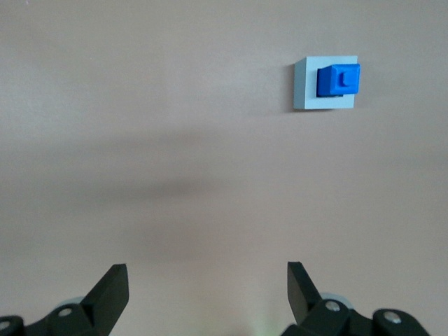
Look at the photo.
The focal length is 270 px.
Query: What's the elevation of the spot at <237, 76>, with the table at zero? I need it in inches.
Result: 0.0 inches
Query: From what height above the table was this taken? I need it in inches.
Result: 22.6 inches
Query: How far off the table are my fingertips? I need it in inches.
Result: 17.0 inches
